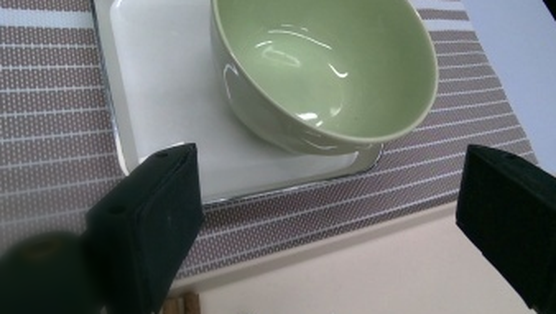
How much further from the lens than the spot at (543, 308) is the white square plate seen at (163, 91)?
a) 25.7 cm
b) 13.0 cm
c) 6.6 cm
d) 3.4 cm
b
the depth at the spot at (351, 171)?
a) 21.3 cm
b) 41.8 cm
a
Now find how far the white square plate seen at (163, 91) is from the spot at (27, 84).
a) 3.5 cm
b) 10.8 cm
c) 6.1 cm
c
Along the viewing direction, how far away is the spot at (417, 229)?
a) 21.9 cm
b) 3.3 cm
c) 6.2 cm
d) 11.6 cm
a
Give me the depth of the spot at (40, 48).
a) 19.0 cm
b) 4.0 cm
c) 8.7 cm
a
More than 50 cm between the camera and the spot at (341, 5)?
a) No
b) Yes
a
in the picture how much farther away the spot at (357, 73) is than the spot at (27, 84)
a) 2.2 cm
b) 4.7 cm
b
